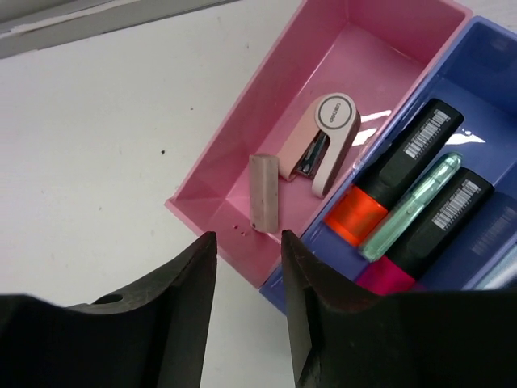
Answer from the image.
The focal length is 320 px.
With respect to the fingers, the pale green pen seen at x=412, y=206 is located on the right.
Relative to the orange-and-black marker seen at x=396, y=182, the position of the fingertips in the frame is lower.
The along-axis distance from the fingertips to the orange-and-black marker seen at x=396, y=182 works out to 53 mm.
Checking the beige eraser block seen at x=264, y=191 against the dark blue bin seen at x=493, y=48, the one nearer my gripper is the beige eraser block.
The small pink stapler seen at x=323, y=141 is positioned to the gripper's right.
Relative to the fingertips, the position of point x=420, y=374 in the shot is lower.
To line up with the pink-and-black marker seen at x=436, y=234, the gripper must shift right.
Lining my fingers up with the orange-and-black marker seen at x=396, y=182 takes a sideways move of 90 mm right.
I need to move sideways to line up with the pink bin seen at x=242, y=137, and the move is 6 mm left.
